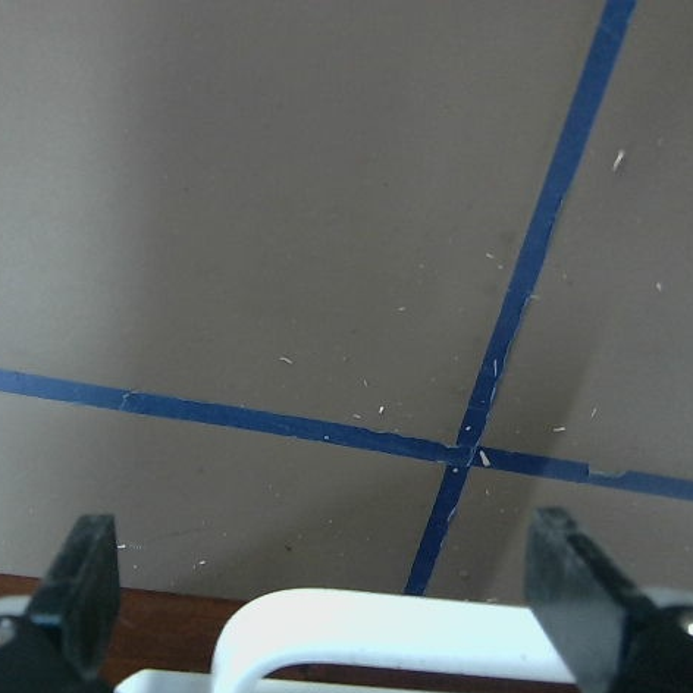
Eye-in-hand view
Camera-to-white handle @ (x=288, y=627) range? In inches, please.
7 inches
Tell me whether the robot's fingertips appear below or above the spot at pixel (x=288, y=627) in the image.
Above
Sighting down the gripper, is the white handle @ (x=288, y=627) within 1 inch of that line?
No
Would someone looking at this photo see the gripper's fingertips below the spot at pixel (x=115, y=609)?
No
